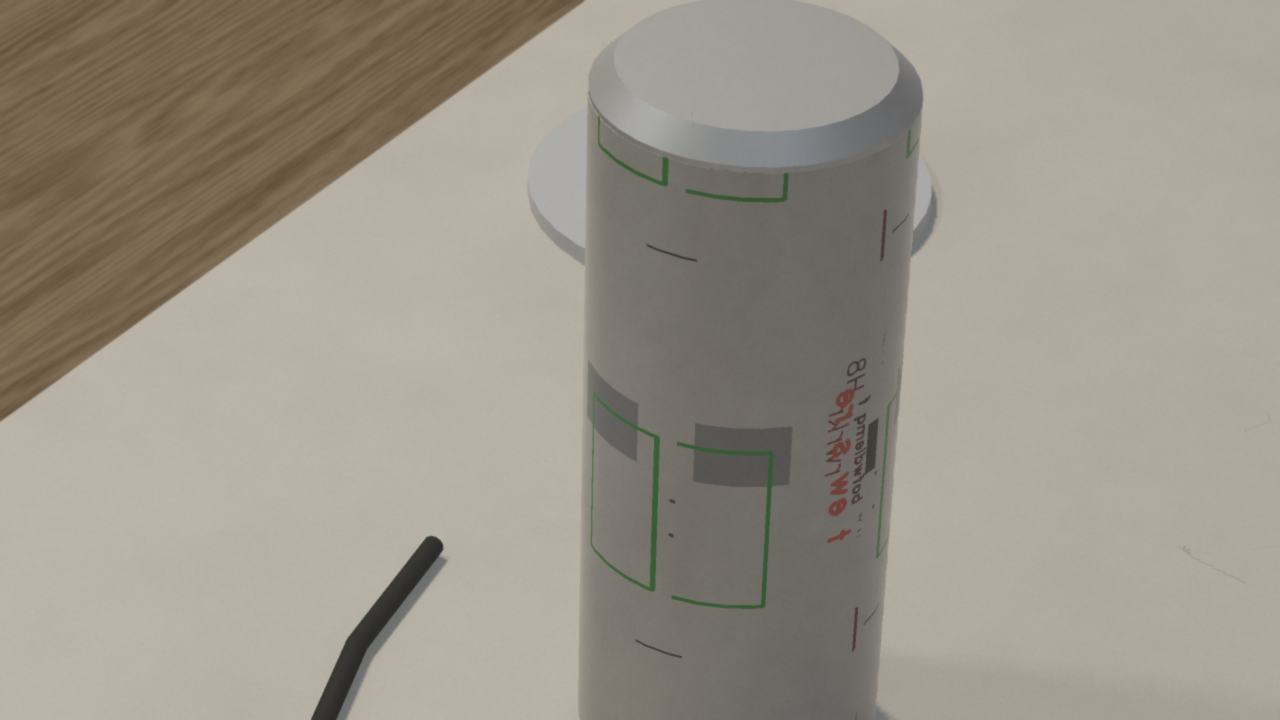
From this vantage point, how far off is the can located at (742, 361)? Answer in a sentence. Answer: From the lens, the can located at (742, 361) is about 52.8 cm away.
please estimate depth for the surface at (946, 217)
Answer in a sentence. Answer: The estimated depth of the surface at (946, 217) from the camera is 75.3 cm.
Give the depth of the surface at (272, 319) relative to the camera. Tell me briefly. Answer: The depth of the surface at (272, 319) is 71.1 cm.
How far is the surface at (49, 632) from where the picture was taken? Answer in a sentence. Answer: The image puts the surface at (49, 632) at a depth of 62.0 cm.
